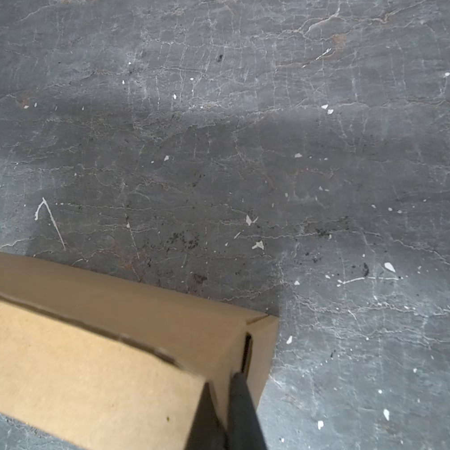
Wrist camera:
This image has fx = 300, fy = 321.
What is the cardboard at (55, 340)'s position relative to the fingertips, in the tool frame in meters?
0.054 metres to the left, 0.016 metres up, 0.002 metres forward

